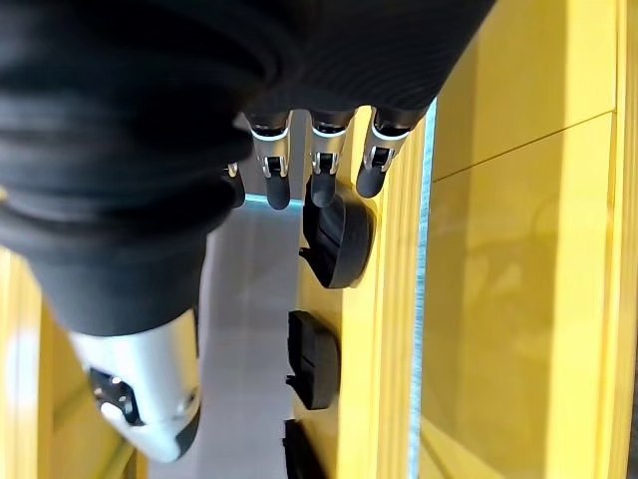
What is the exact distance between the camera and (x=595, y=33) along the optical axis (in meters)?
0.45

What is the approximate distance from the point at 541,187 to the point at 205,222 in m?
0.66

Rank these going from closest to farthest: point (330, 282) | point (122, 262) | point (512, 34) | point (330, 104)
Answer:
point (122, 262) < point (330, 104) < point (330, 282) < point (512, 34)

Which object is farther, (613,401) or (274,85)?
(613,401)

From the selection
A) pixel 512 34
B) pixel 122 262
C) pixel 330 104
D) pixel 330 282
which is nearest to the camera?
pixel 122 262

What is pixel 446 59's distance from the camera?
0.244 ft

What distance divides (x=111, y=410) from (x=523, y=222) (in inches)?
26.86

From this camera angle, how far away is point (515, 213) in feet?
1.95

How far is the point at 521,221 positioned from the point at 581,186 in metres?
0.11

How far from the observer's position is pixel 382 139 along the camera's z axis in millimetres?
138

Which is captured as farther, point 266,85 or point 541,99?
point 541,99

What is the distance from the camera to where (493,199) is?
25.19 inches

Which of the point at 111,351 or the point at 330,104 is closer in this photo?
the point at 111,351

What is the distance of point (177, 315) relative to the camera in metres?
0.07

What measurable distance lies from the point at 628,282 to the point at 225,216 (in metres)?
0.59

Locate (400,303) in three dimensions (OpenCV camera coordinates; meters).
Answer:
(0.112, 0.057, 0.366)

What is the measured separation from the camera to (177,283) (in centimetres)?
6.3

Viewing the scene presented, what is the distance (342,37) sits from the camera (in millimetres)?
63

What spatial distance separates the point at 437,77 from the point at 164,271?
0.261 ft

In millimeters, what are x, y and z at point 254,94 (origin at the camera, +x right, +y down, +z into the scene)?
(-9, -31, 60)

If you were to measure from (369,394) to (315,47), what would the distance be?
400 millimetres

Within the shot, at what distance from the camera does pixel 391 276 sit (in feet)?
1.20

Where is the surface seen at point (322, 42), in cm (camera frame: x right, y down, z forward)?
(0.4, -4.3, 6.3)
